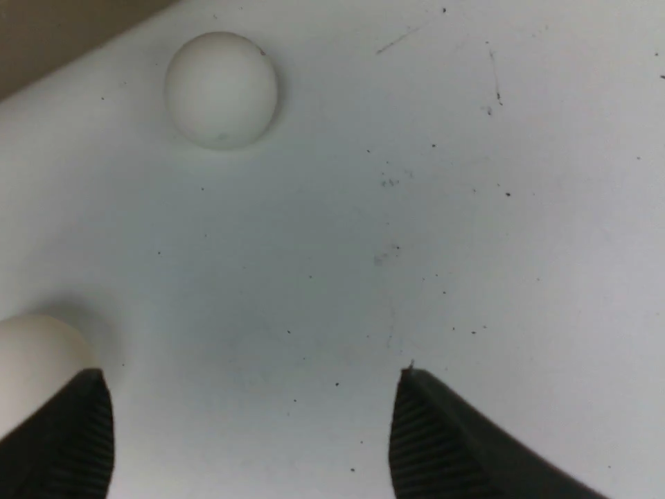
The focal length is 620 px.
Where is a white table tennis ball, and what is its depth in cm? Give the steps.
Position in the image: (221, 82)
Edges: (221, 32), (221, 148)
Size in the image = 148 - 32 = 116 px
Actual size ≈ 3.8 cm
Distance from the camera = focal length · actual size / size in the image = 620 · 3.8 / 116 = 20.3 cm
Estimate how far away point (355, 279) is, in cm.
22.9
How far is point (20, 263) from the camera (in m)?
0.219
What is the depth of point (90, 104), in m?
0.239
